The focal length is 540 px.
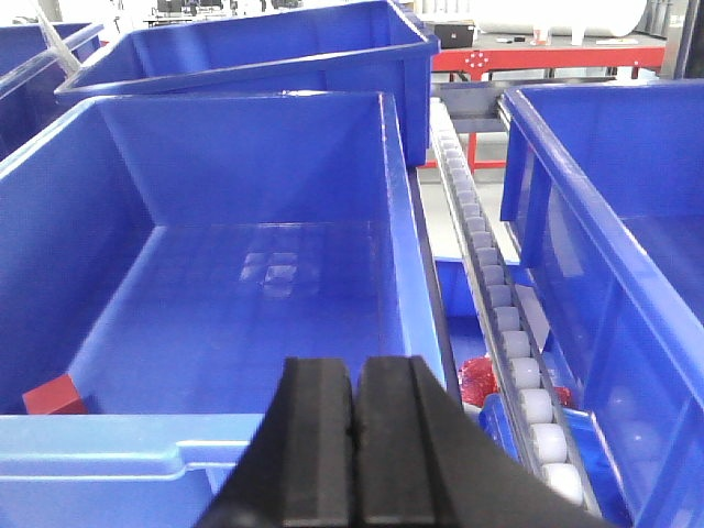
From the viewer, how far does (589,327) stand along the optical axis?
43.5 centimetres

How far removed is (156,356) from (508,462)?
18.83 inches

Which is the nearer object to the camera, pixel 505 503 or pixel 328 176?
pixel 505 503

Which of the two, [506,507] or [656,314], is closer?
[506,507]

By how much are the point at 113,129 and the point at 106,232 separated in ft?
0.399

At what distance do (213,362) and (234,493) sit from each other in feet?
1.457

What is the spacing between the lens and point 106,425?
242mm

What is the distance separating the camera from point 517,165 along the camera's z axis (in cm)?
62.9

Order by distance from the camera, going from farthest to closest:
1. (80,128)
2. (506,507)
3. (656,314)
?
(80,128) > (656,314) > (506,507)

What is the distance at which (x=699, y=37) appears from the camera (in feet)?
2.861

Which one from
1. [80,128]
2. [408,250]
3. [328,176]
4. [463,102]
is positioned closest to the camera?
[408,250]

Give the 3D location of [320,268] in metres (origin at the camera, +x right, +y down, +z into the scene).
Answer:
(-0.035, 0.026, 0.620)

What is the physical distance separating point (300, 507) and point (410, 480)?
16mm

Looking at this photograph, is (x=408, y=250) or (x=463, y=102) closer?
(x=408, y=250)

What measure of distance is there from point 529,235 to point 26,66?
0.699 meters

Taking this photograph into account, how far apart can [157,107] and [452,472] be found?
62.5cm

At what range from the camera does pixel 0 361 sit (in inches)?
17.32

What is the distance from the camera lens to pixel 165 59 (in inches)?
38.81

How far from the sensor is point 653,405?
338 mm

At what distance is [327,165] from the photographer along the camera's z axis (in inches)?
25.86

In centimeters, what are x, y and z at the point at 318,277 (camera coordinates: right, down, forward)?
(-3.7, 3.6, 60.6)

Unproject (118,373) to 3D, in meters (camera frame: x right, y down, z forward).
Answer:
(-0.208, 0.114, 0.488)

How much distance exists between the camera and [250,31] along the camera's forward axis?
975 mm
